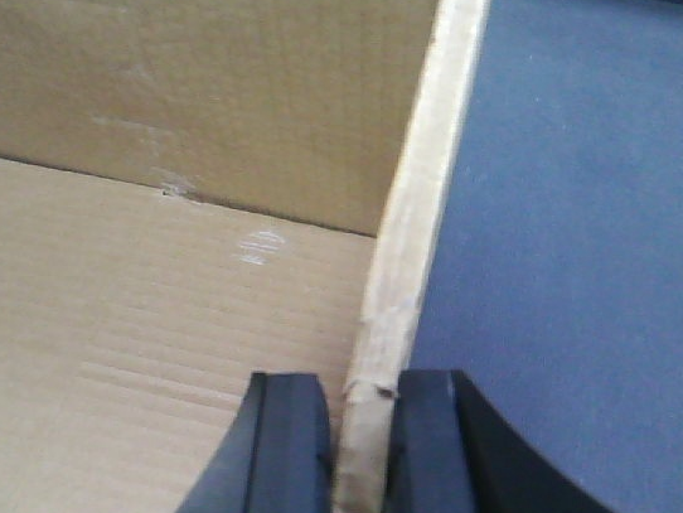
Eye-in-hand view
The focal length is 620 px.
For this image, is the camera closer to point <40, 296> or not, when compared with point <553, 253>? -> Yep
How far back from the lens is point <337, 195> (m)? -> The depth is 0.322 metres.
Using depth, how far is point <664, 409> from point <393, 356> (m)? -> 0.440 metres
